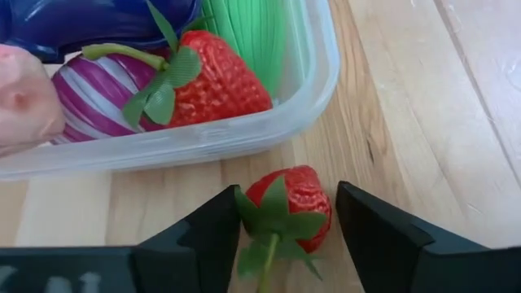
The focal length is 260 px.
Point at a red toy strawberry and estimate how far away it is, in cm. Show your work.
Pixel: (285, 203)
Edge pixels: (248, 230), (329, 227)
Span in pixels = √((329 − 248)² + (230 − 227)²) = 81 px
Physical span ≈ 2.9 cm
Distance = focal length × physical span / span in pixels = 260 × 2.9 / 81 = 9.3 cm
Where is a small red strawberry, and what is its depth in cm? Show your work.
Pixel: (225, 94)
Edge pixels: (205, 30), (220, 119)
Span in pixels = √((220 − 205)² + (119 − 30)²) = 90 px
Physical span ≈ 2.5 cm
Distance = focal length × physical span / span in pixels = 260 × 2.5 / 90 = 7.2 cm
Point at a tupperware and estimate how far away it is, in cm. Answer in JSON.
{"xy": [242, 135], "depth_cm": 7.0}
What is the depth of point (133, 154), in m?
0.07
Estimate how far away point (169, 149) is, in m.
0.07
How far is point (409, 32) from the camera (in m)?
0.14
